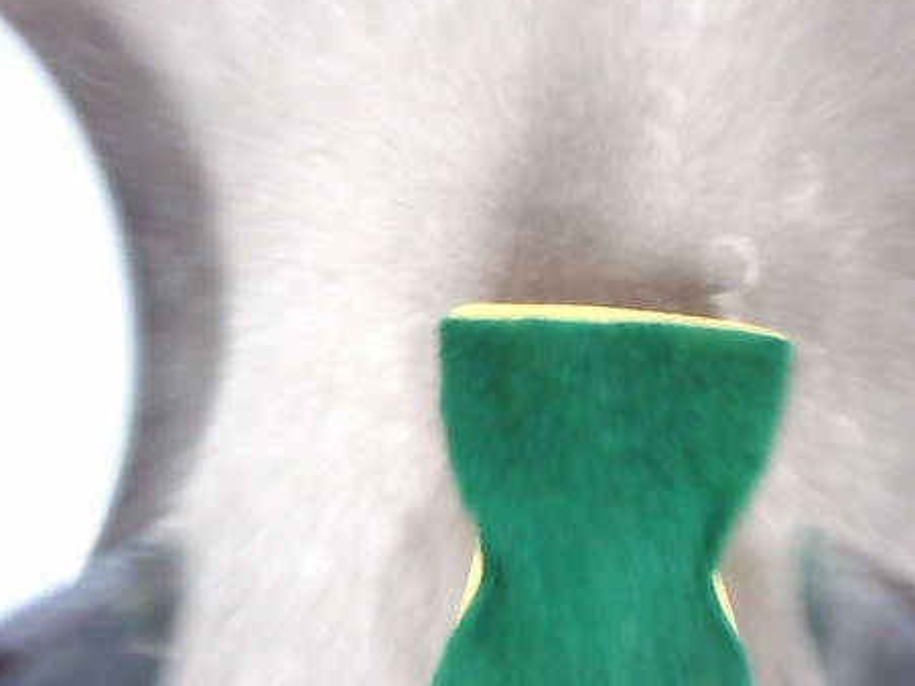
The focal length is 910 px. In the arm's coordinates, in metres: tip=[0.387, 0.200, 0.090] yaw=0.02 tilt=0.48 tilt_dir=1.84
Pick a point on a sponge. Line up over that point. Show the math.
Sponge: pixel (611, 433)
Spot straight below the gripper: (517, 531)
Error right in the image ~ 0.017 m
Error up in the image ~ 0.019 m
Image right, in the arm's axes = (cos(yaw), sin(yaw)) = (cos(0.02), sin(0.02)) = (1.000, 0.020)
Image up, in the arm's axes = (-sin(yaw), cos(yaw)) = (-0.020, 1.000)
Move = error right * image right + error up * image up = 0.017 * (1.000, 0.020) + 0.019 * (-0.020, 1.000) = (0.017, 0.019) m
Target = tip + move = (0.387, 0.200) + (0.017, 0.019) = (0.404, 0.219) m
Length of the move = sqrt(0.017**2 + 0.019**2) = 0.025 m
Lined up to begin with (within 0.02 m)? 0.025 >= 0.02, so no
